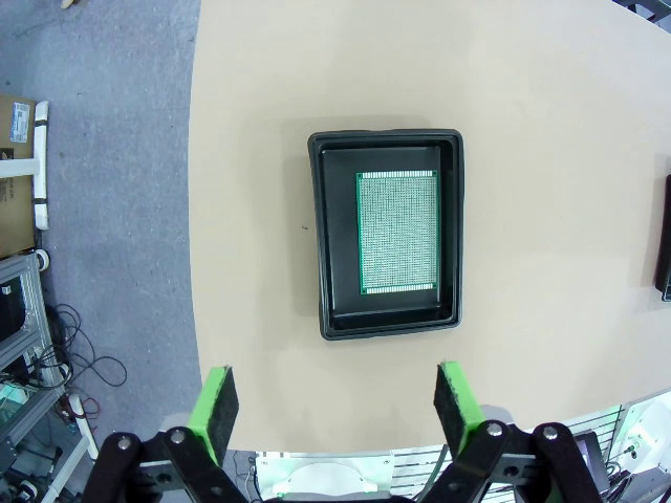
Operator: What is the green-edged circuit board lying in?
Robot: The circuit board is lying in a black tray.
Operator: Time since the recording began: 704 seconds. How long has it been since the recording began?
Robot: It has been 704 seconds since the recording began.
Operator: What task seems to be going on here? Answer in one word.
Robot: Picking
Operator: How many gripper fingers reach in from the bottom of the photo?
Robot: There are two gripper fingers.
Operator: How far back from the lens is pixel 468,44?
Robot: 32 centimetres
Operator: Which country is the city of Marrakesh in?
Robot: Marrakesh is in Morocco.
